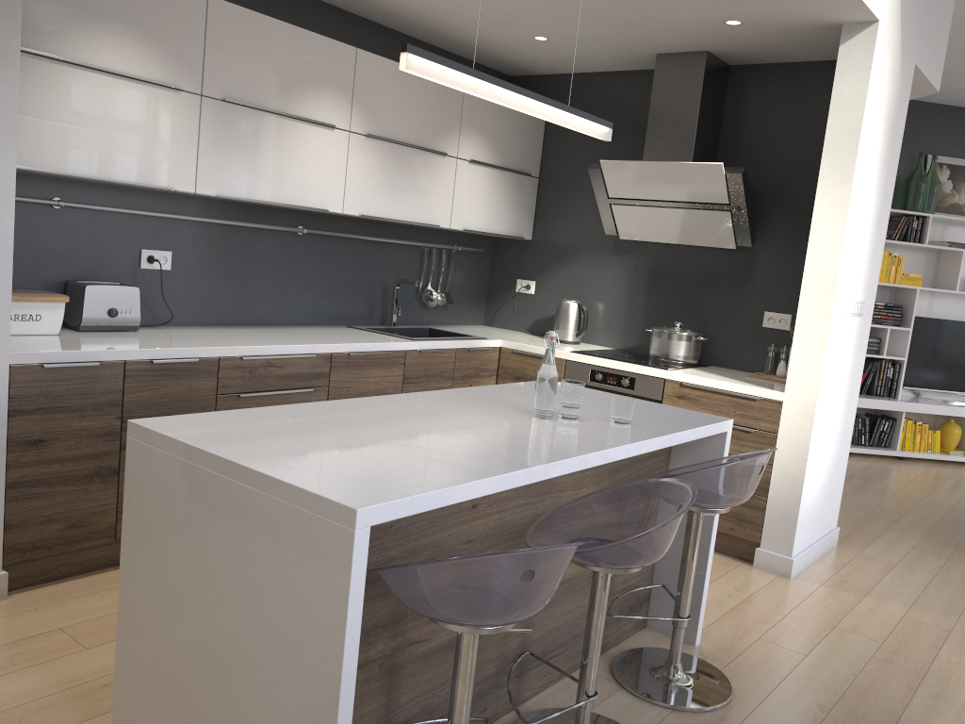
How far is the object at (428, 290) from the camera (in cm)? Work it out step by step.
Endpoints: (432, 247), (436, 307)
Real size ≈ 37.1 cm
Size in pixels = sqrt((436 - 432)^2 + (307 - 247)^2) = 60 px
Focal length ≈ 840 px
Depth = focal length * real size / size in pixels = 840 * 37.1 / 60 = 519.4 cm
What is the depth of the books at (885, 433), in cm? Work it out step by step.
Endpoints: (889, 416), (879, 447)
Real size ≈ 27.7 cm
Size in pixels = sqrt((889 - 879)^2 + (447 - 416)^2) = 33 px
Depth = focal length * real size / size in pixels = 840 * 27.7 / 33 = 705.1 cm
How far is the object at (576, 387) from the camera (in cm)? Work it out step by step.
Endpoints: (533, 401), (632, 402)
Real size ≈ 31.3 cm
Size in pixels = sqrt((632 - 533)^2 + (402 - 401)^2) = 99 px
Depth = focal length * real size / size in pixels = 840 * 31.3 / 99 = 265.6 cm
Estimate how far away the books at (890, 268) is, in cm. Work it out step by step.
Endpoints: (892, 253), (889, 282)
Real size ≈ 25.1 cm
Size in pixels = sqrt((892 - 889)^2 + (282 - 253)^2) = 29 px
Depth = focal length * real size / size in pixels = 840 * 25.1 / 29 = 727.0 cm
